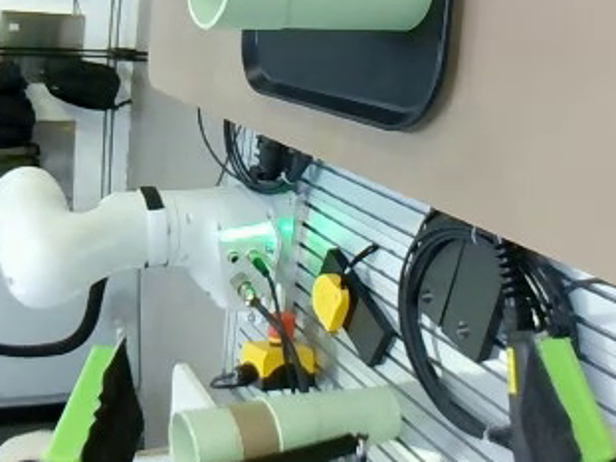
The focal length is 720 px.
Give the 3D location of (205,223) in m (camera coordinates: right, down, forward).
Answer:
(-0.143, -0.010, 0.984)

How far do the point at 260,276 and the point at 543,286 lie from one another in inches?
18.75

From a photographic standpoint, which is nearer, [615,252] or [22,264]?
[615,252]

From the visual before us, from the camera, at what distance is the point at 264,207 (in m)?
1.013

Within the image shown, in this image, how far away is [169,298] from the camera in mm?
4020

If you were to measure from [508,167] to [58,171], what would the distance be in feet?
13.364

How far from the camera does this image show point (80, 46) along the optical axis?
396.6 cm

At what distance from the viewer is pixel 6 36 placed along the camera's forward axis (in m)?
3.766

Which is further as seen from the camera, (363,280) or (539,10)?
(363,280)

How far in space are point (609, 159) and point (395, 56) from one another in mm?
215

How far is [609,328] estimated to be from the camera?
1.781ft

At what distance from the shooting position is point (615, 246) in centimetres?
36.5

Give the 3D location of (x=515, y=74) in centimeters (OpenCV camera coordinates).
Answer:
(12.8, -9.5, 42.0)

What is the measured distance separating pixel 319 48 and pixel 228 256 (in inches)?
17.01

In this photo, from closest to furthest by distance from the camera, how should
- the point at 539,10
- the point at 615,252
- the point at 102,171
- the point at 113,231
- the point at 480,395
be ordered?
the point at 615,252 → the point at 539,10 → the point at 480,395 → the point at 113,231 → the point at 102,171

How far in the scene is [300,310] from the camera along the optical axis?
0.979 meters

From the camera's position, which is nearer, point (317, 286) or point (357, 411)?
point (357, 411)

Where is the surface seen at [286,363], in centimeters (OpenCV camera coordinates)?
(-2.9, 17.9, 95.1)

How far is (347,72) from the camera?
23.29 inches

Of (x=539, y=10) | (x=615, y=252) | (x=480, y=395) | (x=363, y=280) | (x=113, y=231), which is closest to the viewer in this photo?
(x=615, y=252)

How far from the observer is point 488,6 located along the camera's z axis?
1.424ft

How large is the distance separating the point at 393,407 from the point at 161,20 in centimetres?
65.9

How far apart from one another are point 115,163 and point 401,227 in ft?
12.301
